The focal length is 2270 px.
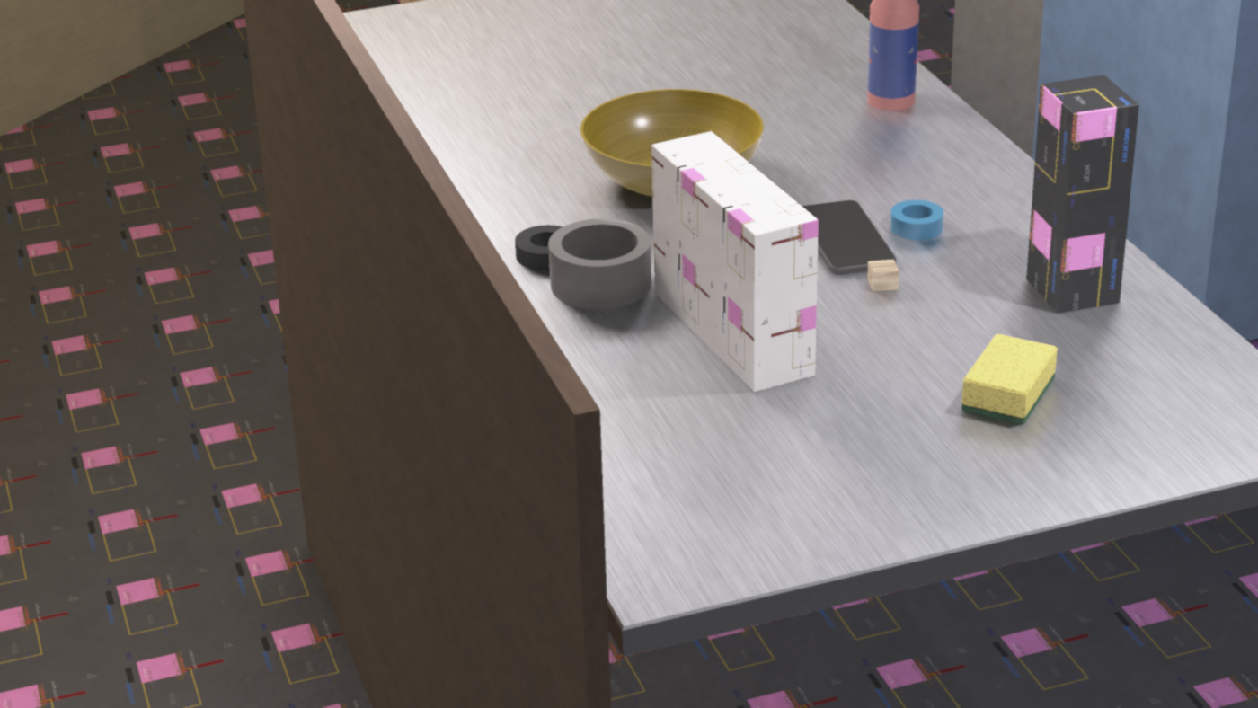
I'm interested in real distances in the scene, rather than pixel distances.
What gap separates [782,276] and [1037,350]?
0.246 meters

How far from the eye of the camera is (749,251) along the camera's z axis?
201.5cm

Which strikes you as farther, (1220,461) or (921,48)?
(921,48)

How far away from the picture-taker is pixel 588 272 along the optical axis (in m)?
2.201

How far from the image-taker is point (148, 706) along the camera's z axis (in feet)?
9.764

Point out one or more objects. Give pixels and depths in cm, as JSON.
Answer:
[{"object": "box", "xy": [1081, 192], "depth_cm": 212.9}]

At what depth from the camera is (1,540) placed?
10.863ft

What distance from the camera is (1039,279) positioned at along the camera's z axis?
7.281 ft

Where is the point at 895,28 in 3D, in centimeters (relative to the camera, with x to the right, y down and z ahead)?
(29.9, -36.6, 255.0)

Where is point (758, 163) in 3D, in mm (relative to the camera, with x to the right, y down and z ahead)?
(142, -208, 2490)

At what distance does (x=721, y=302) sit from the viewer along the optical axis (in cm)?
210.0

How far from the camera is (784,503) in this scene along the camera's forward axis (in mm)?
1925

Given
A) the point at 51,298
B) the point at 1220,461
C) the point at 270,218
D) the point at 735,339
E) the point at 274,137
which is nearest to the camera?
the point at 1220,461

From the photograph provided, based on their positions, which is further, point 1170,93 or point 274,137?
point 1170,93

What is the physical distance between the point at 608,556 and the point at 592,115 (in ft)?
2.418

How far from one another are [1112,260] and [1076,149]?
0.439 feet

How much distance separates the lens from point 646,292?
2.243 meters

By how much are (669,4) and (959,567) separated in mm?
1218
